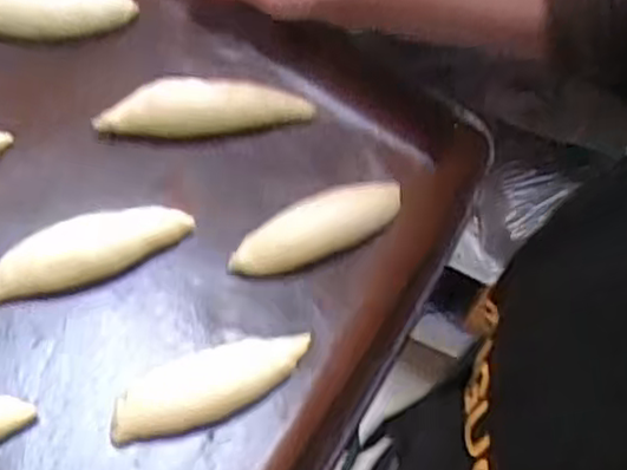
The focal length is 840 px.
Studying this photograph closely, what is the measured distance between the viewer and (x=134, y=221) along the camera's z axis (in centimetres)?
52.7

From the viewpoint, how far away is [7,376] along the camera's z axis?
49.1 centimetres

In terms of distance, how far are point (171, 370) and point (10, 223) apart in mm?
143

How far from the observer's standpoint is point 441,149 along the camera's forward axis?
23.64 inches

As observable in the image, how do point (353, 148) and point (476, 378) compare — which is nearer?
point (476, 378)

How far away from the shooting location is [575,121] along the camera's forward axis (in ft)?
3.65

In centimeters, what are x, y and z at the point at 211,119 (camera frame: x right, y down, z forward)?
(-6.8, -7.8, 56.3)

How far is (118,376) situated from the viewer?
19.33 inches

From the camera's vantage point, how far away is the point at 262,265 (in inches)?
21.21

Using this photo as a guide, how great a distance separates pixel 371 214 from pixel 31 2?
268mm

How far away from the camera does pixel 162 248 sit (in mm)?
538

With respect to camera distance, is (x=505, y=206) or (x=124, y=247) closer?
(x=124, y=247)

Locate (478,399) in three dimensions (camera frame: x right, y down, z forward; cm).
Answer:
(5.7, 5.7, 29.3)

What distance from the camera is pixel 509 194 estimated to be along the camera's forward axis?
0.99m

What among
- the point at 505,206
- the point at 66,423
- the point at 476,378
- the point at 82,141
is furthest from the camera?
the point at 505,206

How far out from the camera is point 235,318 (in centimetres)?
53.8

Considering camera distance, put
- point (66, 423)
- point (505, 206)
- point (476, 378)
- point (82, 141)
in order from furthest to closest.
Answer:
point (505, 206), point (82, 141), point (66, 423), point (476, 378)

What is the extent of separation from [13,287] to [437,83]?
60.5 cm

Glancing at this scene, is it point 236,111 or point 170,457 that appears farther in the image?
point 236,111

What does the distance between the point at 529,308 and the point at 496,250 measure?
0.75 meters

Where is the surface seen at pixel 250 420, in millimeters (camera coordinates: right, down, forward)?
(-38, 112, 506)

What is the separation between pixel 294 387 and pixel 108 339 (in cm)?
11.6

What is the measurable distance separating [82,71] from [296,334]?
0.24 m
